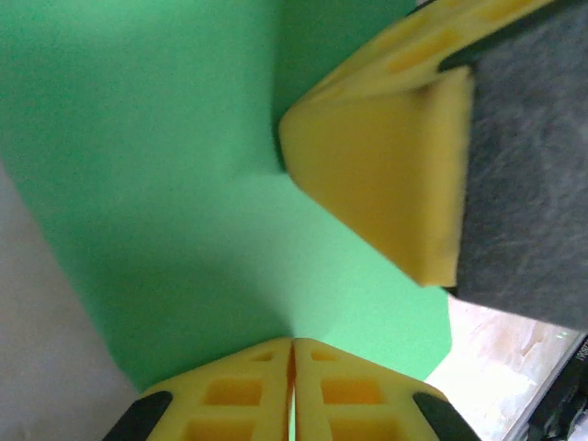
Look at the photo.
camera range to the point at x=99, y=55 ... 5.3 cm.
Distance (the point at x=223, y=372, the point at x=99, y=55) ... 5.9 cm.
farther from viewpoint the point at x=486, y=321 vs the point at x=198, y=231 ... The point at x=486, y=321.
